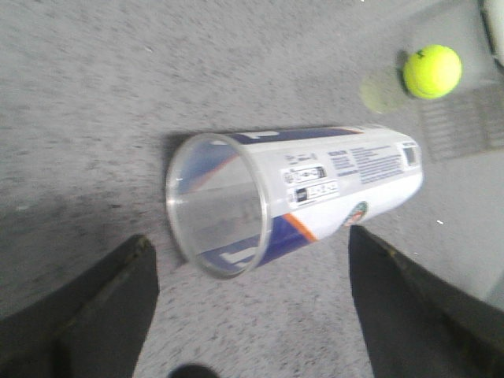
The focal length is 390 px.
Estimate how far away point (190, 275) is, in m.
0.224
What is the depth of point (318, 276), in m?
0.304
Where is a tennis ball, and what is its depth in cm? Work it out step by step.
Pixel: (433, 70)
Endpoints: (432, 45), (432, 98)
Size in the image = 98 - 45 = 53 px
Actual size ≈ 6.5 cm
Distance = focal length * actual size / size in the image = 390 * 6.5 / 53 = 47.8 cm
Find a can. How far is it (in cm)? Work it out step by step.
Pixel: (342, 177)
Endpoints: (291, 130), (297, 248)
Size in the image = sqrt((297 - 291)^2 + (248 - 130)^2) = 118 px
Actual size ≈ 6.5 cm
Distance = focal length * actual size / size in the image = 390 * 6.5 / 118 = 21.5 cm
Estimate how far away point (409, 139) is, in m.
0.300
